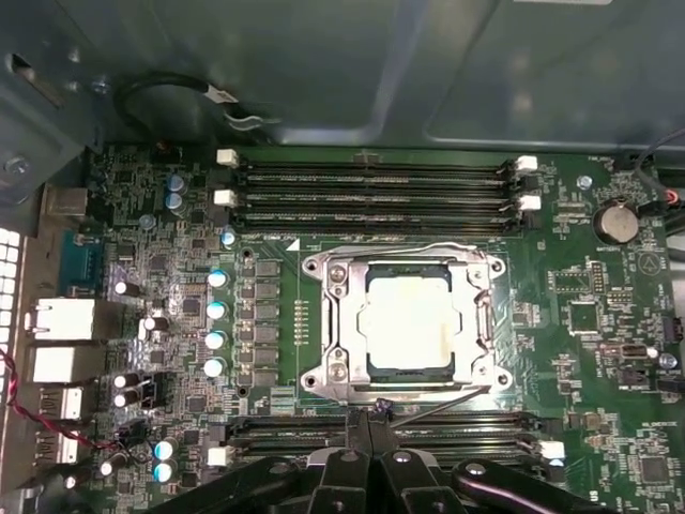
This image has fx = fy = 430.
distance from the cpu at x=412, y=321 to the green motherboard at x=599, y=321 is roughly 101 mm
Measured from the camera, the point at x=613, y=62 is 157 mm away.
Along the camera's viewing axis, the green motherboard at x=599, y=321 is 218 mm out.
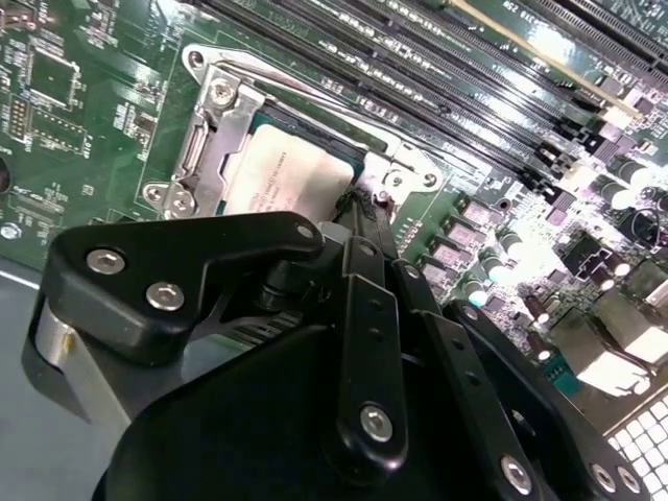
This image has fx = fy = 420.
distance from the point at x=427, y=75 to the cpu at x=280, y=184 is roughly 64 mm
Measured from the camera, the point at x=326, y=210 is 161 mm away.
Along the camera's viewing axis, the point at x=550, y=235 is 170 mm out.
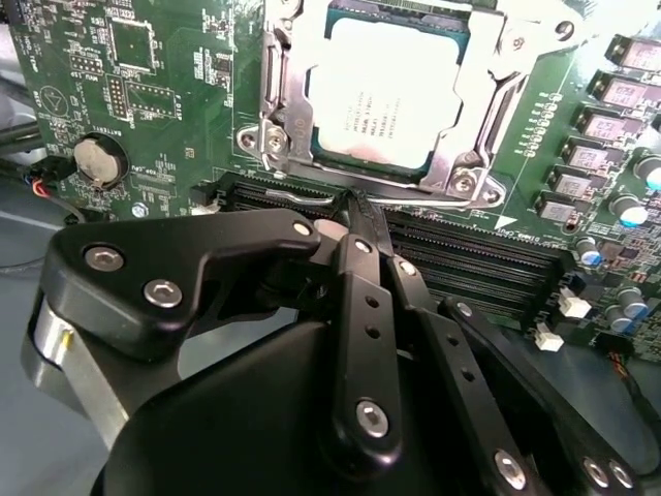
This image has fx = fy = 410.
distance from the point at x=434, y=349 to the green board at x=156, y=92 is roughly 138 mm
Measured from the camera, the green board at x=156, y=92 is 157 mm away.
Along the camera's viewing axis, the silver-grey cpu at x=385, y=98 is 133 mm out.
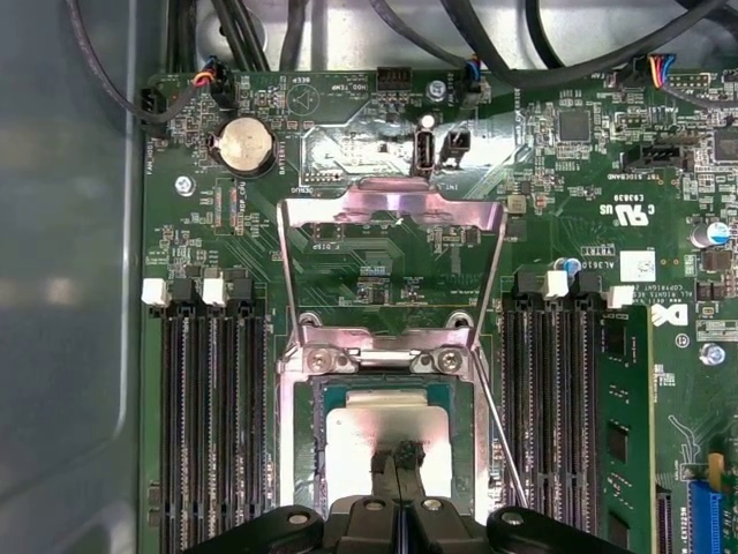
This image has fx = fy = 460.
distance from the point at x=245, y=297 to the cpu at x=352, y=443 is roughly 63 mm
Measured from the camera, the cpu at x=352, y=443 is 160 mm away.
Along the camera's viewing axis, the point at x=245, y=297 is 152 mm out.
